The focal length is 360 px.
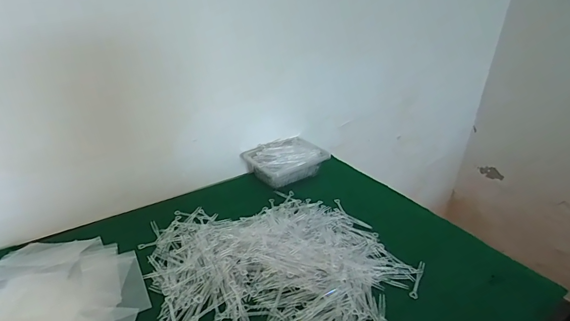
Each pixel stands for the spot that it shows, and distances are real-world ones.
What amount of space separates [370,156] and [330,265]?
609mm

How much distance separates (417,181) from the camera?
4.200ft

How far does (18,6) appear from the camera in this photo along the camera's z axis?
0.770 meters

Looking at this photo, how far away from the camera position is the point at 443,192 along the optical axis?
5.316ft

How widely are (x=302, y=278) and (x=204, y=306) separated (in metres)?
0.151

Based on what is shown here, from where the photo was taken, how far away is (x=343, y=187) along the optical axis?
791 millimetres

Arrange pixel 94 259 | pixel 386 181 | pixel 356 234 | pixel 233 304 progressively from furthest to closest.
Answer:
pixel 386 181 > pixel 356 234 > pixel 94 259 > pixel 233 304

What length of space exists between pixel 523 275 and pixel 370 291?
265 mm

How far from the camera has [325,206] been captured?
74.8 centimetres

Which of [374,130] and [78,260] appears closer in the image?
[78,260]

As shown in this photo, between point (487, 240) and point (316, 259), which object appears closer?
point (316, 259)

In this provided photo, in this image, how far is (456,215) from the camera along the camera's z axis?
1598 mm

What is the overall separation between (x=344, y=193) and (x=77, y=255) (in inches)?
20.31

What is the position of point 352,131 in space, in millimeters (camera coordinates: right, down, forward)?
(205, -88, 1085)

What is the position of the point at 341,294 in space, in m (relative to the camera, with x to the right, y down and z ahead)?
(0.085, 0.200, 0.534)

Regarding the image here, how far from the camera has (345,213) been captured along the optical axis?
72.9cm

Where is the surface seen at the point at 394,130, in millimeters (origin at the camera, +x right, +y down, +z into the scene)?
(345, -94, 1123)

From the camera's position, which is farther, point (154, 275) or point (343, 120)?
point (343, 120)

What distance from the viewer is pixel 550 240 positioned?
125.8 cm

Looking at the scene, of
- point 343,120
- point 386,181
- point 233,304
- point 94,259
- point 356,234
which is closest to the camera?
point 233,304

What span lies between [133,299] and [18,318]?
0.138m

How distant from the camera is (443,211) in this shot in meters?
1.638

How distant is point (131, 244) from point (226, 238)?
165 mm
